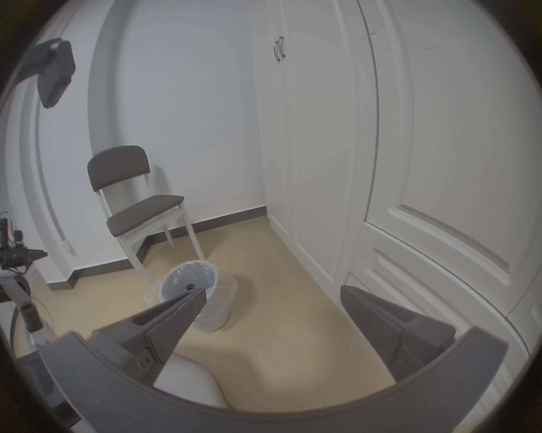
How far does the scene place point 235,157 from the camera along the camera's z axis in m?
1.073

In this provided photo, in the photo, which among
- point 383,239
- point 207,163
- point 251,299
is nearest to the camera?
point 383,239

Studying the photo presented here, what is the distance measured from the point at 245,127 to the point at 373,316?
122.5 centimetres

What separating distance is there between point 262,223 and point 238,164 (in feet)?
1.748

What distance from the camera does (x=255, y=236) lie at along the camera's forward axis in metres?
1.092

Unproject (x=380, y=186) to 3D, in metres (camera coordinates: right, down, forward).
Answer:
(0.238, -0.067, 0.267)

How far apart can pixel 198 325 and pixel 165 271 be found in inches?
21.75

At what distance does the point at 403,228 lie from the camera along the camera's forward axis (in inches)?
9.28

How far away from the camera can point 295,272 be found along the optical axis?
30.06 inches

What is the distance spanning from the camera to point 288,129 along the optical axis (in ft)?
1.797

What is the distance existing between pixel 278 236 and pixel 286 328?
648mm

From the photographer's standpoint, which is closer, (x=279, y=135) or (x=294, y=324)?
(x=294, y=324)

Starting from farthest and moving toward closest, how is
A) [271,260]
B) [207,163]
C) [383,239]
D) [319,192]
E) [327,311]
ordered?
[207,163], [271,260], [327,311], [319,192], [383,239]

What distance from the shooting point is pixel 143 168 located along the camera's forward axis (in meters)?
0.718

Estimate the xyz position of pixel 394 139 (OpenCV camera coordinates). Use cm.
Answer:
(23.6, -14.8, 20.6)

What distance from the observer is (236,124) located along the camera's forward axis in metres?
0.970

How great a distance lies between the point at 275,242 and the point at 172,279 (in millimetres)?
683

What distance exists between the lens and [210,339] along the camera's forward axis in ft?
1.505

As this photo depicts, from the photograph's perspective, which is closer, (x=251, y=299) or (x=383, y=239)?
(x=383, y=239)

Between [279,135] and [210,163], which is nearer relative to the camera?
[279,135]

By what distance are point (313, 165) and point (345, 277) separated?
39.9 centimetres

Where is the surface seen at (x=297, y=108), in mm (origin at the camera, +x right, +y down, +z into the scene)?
(97, -393, 450)

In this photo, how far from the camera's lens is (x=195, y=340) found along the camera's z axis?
17.59 inches
